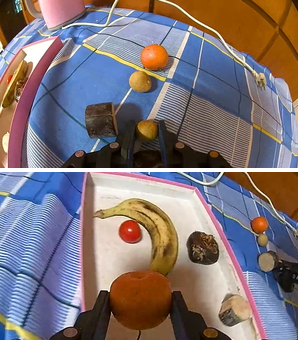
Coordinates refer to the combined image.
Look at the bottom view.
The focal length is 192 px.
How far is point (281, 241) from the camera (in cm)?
40.2
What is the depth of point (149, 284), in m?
0.108
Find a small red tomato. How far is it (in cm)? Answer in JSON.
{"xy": [130, 231], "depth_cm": 21.2}
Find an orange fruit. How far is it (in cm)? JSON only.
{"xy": [140, 299], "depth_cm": 10.3}
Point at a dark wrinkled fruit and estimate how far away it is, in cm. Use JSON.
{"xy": [203, 248], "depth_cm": 22.8}
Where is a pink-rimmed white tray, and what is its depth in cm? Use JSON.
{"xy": [172, 303], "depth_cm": 10.9}
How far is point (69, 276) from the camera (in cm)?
17.7
